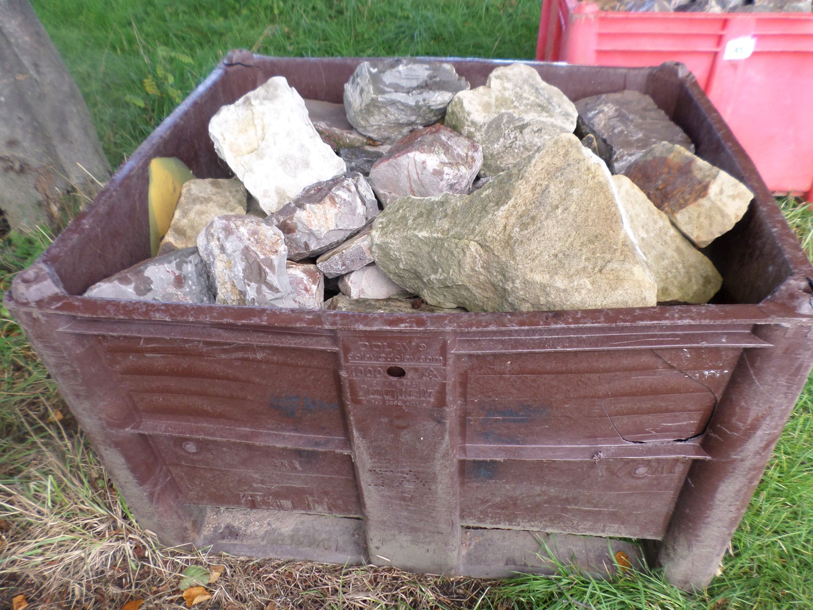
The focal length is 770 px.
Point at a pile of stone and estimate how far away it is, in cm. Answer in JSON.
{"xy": [441, 201], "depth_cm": 123.2}
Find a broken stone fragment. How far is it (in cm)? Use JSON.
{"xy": [518, 239], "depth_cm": 108.7}
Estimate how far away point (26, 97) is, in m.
1.734
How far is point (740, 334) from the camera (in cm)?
95.4
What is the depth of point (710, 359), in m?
0.986
